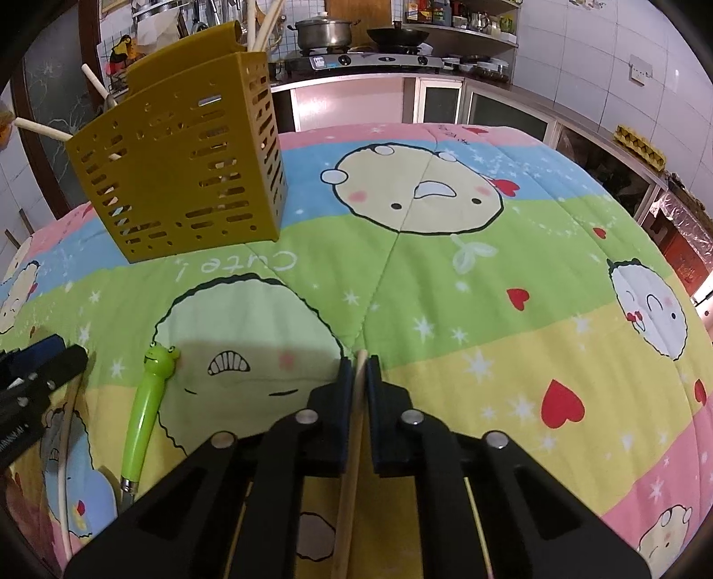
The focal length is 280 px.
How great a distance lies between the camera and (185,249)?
0.18 meters

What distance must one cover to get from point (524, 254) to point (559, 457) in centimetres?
12.5

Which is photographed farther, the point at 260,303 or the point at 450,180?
the point at 450,180

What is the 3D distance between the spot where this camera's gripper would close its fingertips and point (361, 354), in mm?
9

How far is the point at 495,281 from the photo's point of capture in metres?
0.14

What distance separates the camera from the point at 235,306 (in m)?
0.15

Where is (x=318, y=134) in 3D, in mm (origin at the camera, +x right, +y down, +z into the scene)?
(-46, -185, 282)

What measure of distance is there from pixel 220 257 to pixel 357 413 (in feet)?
0.45

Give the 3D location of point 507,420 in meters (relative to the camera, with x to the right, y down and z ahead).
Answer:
(0.067, 0.057, 0.099)

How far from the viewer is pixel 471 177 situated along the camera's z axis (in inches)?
8.51

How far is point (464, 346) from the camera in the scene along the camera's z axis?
0.406 feet

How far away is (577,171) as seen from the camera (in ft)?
0.74

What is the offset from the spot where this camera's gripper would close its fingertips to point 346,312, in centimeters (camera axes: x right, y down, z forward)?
(-0.7, -2.6, 1.3)

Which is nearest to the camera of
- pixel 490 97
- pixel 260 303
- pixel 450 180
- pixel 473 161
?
pixel 260 303

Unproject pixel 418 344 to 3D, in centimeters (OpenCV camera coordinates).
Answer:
(2.9, 2.5, 12.7)

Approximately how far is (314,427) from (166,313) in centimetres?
13.2

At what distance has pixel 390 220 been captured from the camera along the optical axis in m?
0.18

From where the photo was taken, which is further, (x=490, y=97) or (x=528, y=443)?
(x=490, y=97)

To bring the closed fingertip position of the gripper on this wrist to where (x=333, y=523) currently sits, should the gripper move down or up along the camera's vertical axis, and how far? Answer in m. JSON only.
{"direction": "down", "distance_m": 0.055}

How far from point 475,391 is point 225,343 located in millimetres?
126

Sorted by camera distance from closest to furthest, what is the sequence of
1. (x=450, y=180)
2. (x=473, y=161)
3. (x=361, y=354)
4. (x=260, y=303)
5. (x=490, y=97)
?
1. (x=361, y=354)
2. (x=260, y=303)
3. (x=450, y=180)
4. (x=473, y=161)
5. (x=490, y=97)

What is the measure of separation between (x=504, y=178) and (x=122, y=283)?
0.35 meters

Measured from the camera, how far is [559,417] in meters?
0.09

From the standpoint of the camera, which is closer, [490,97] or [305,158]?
[305,158]

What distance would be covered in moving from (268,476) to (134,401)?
0.11 metres

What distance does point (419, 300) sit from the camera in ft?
0.47

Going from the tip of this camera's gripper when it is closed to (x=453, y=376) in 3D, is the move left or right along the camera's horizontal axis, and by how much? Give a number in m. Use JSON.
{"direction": "right", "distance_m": 0.043}
